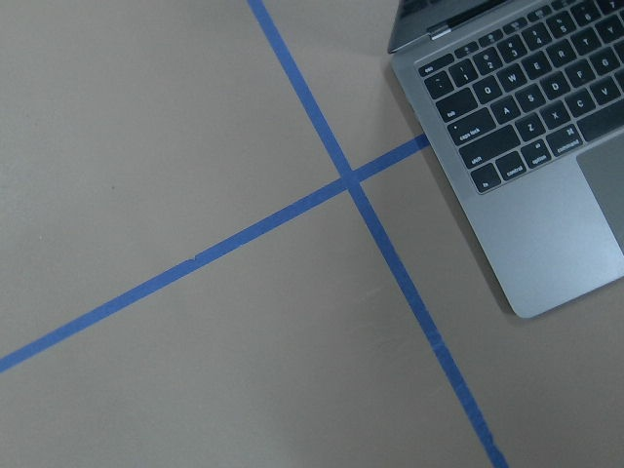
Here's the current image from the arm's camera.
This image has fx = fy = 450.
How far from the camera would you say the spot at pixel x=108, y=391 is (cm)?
35.0 cm

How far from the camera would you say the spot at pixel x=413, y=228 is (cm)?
33.3 cm

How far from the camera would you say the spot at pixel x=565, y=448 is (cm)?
32.1 cm

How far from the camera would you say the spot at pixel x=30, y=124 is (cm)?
36.0 cm

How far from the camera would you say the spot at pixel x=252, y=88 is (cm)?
34.6 cm

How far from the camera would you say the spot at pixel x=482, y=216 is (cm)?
32.6 cm

